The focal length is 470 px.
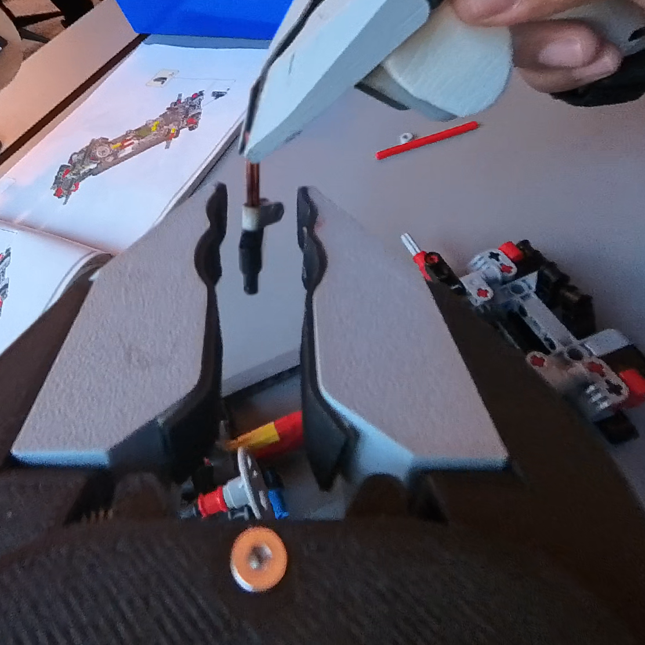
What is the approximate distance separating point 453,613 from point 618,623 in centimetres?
1.8

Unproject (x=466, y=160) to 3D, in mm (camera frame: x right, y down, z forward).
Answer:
(83, -98, 273)

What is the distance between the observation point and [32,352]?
2.96 inches

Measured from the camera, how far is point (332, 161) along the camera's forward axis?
0.29 meters

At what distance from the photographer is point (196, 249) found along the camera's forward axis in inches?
3.88

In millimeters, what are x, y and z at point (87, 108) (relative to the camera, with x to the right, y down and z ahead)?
(-223, -203, 387)

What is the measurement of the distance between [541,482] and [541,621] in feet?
0.06

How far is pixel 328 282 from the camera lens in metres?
0.10

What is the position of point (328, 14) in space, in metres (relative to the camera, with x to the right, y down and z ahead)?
(0.002, -0.082, 0.112)

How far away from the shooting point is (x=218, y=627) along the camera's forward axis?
0.05 metres

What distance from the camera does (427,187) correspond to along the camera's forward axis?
26.9 centimetres

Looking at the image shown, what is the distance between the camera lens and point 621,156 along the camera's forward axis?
25.4cm

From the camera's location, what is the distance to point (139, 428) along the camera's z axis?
0.07 metres

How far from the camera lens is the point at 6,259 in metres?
0.26
